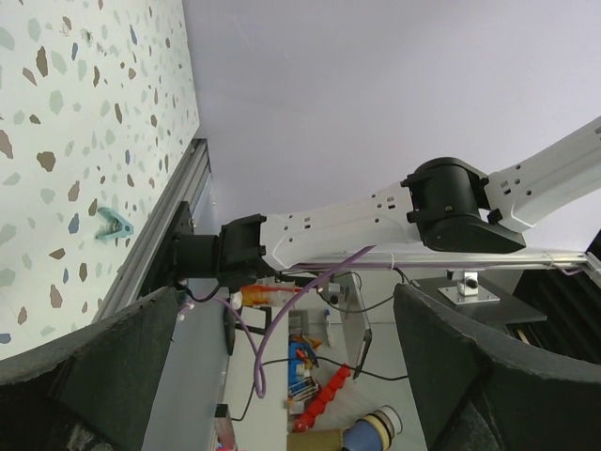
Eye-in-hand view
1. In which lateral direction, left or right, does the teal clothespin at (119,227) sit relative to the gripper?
left
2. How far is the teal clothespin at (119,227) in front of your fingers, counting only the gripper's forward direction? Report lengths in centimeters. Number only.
16.0
